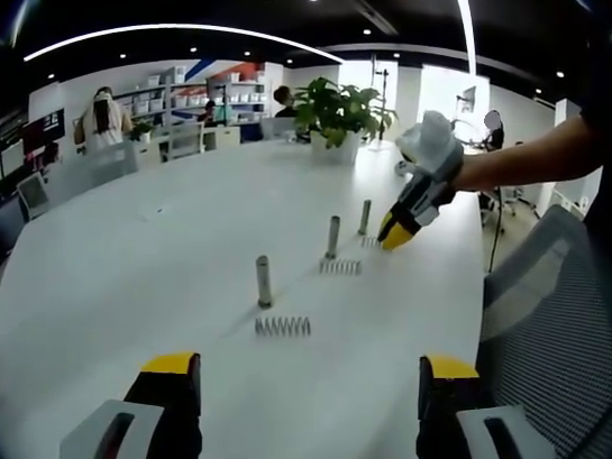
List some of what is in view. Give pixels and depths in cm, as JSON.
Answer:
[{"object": "potted plant", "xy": [339, 106], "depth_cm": 74.7}]

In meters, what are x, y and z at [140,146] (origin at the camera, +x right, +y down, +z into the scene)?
(-1.855, -0.975, 2.090)

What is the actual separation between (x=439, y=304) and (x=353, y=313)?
0.110 metres

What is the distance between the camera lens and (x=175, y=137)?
7.909ft

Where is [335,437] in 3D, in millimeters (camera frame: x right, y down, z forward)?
(19, 146, 119)

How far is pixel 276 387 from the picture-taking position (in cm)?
15.7

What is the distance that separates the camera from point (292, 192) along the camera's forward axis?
0.546 metres

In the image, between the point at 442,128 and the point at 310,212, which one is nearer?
the point at 442,128

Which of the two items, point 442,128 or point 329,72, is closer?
point 442,128

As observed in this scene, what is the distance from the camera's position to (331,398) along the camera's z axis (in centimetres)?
14.9

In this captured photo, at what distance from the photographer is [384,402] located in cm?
14.3

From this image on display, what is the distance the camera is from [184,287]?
0.834ft

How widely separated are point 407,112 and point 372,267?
17.701 ft

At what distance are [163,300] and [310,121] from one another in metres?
0.781

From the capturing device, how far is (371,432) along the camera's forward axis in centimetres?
12.1

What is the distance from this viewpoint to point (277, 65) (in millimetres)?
5501

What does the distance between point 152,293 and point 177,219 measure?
0.209 meters

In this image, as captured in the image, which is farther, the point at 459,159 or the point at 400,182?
the point at 400,182
